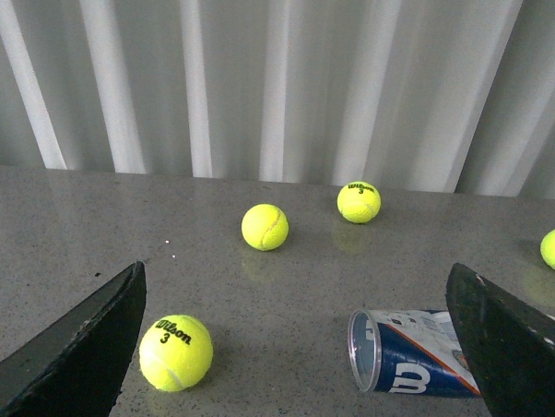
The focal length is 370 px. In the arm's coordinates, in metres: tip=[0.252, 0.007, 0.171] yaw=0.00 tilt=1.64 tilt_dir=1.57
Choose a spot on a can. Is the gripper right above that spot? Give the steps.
Can: pixel (412, 351)
Where the gripper would land: below the image
Error right in the image ~ 0.125 m
Error up in the image ~ 0.138 m
Image right, in the arm's axes = (cos(yaw), sin(yaw)) = (cos(0.00), sin(0.00)) = (1.000, 0.000)
Image up, in the arm's axes = (-sin(yaw), cos(yaw)) = (0.000, 1.000)
Move = error right * image right + error up * image up = 0.125 * (1.000, 0.000) + 0.138 * (0.000, 1.000) = (0.125, 0.138) m
New position = tip + move = (0.252, 0.007) + (0.125, 0.138) = (0.377, 0.145) m
Length of the move = sqrt(0.125**2 + 0.138**2) = 0.186 m
Lined up (within 0.02 m)? 0.186 >= 0.02, so no
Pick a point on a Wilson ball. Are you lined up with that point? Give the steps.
Wilson ball: pixel (176, 351)
Where the gripper would land: below the image
Error right in the image ~ -0.076 m
Error up in the image ~ 0.145 m
Image right, in the arm's axes = (cos(yaw), sin(yaw)) = (cos(0.00), sin(0.00)) = (1.000, 0.000)
Image up, in the arm's axes = (-sin(yaw), cos(yaw)) = (0.000, 1.000)
Move = error right * image right + error up * image up = -0.076 * (1.000, 0.000) + 0.145 * (0.000, 1.000) = (-0.076, 0.145) m
New position = tip + move = (0.252, 0.007) + (-0.076, 0.145) = (0.176, 0.152) m
Length of the move = sqrt((-0.076)**2 + 0.145**2) = 0.164 m
Lined up (within 0.02 m)? 0.164 >= 0.02, so no
